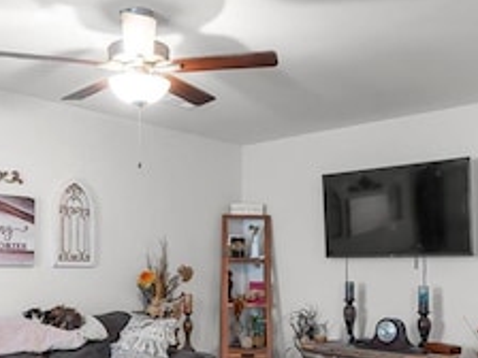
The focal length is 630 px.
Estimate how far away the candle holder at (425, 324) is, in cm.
466.8
